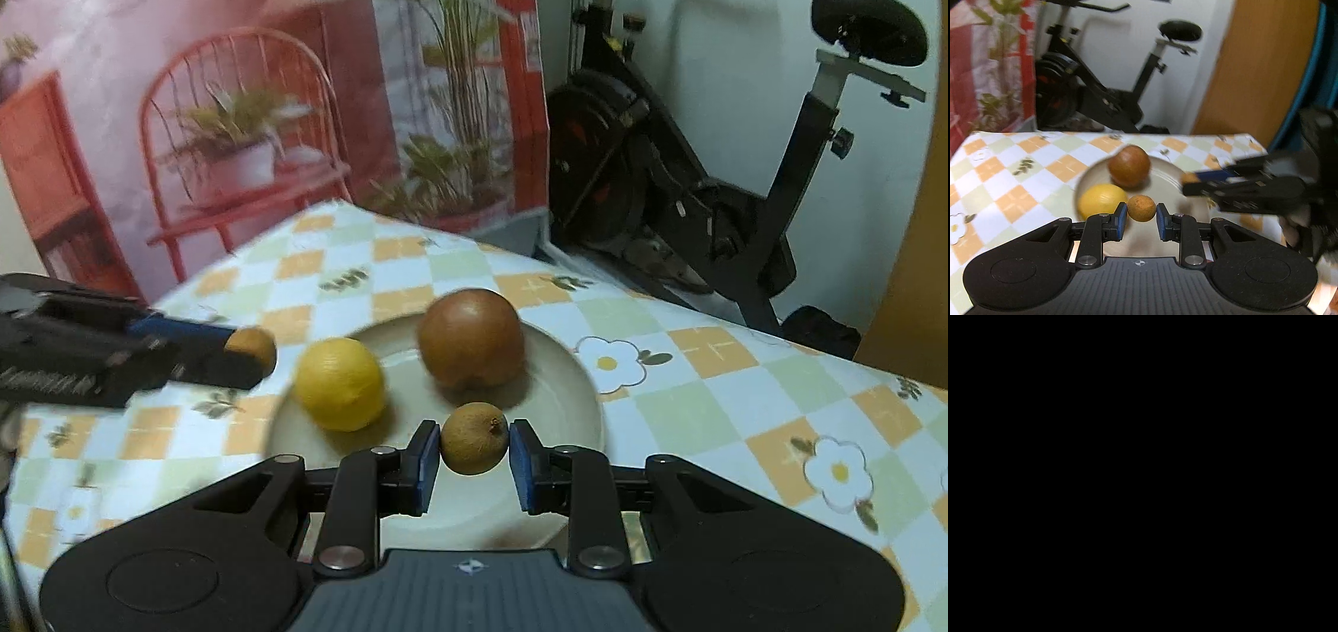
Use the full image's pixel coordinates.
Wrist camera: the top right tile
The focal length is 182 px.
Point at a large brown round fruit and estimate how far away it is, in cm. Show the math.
Position in the image: (1130, 167)
Edge pixels: (1113, 180), (1147, 154)
Size in the image = sqrt((1147 - 1113)^2 + (180 - 154)^2) = 43 px
Real size ≈ 6.2 cm
Depth = focal length * real size / size in the image = 182 * 6.2 / 43 = 26.2 cm
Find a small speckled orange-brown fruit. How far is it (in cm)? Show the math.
Position in the image: (1142, 208)
Edge pixels: (1141, 194), (1141, 221)
Size in the image = 221 - 194 = 27 px
Real size ≈ 2.4 cm
Depth = focal length * real size / size in the image = 182 * 2.4 / 27 = 16.2 cm
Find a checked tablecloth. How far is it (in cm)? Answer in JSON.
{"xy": [1010, 169], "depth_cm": 25.9}
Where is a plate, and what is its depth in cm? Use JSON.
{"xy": [1163, 174], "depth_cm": 31.2}
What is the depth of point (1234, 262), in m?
0.05
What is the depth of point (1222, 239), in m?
0.07
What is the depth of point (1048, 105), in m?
0.98
